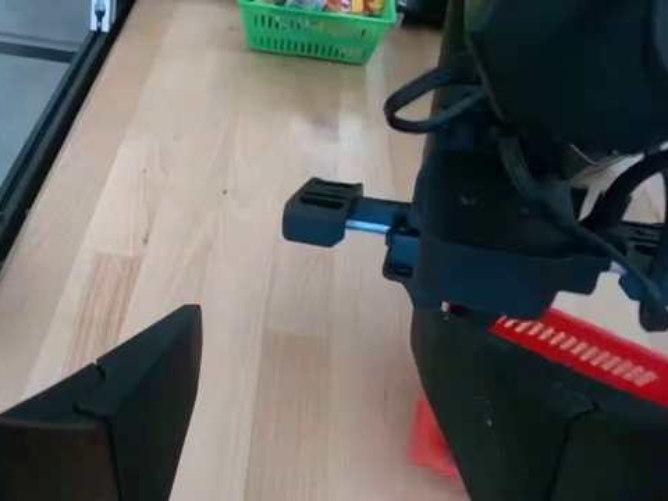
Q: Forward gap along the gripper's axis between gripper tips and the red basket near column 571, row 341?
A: 131 mm.
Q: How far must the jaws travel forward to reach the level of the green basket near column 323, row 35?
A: 396 mm.
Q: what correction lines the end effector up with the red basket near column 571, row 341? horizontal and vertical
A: 164 mm to the right / 87 mm down.
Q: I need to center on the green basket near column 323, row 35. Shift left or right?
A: Right.
